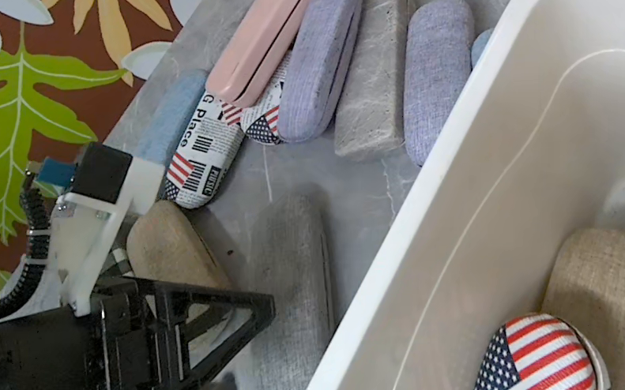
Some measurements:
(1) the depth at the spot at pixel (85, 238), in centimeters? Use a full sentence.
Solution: By my estimate, the spot at pixel (85, 238) is 35.1 cm from the camera.
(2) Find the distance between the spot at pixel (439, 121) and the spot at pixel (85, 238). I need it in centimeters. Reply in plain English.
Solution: Straight-line distance, the spot at pixel (439, 121) to the spot at pixel (85, 238): 24.1 cm.
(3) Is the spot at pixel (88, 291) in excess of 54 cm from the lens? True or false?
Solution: False
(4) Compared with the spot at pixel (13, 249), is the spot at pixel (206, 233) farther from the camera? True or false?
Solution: False
